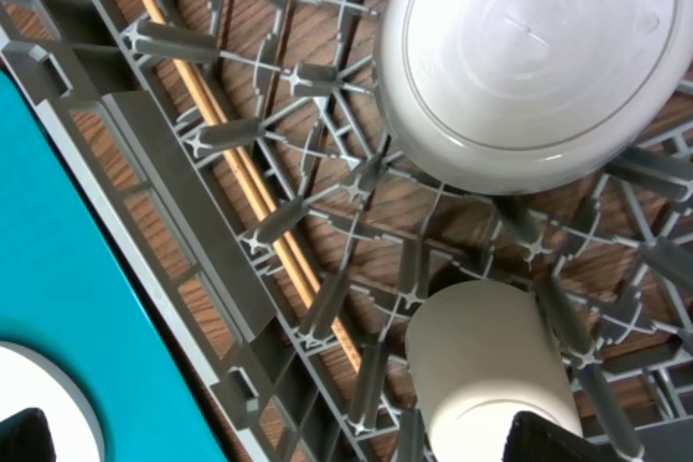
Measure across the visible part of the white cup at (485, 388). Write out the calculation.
Actual size: about 6.0 cm
Opposite edges: (422, 410), (561, 363)
Apparent size = sqrt((561 - 422)^2 + (410 - 363)^2) = 147 px
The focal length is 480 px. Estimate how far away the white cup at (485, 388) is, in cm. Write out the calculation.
Distance = focal length * actual size / apparent size = 480 * 6.0 / 147 = 19.6 cm
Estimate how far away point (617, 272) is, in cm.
25.4
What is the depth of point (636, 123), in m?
0.15
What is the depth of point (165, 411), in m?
0.40
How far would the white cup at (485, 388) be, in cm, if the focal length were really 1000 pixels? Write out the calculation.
Distance = focal length * actual size / apparent size = 1000 * 6.0 / 147 = 40.8 cm
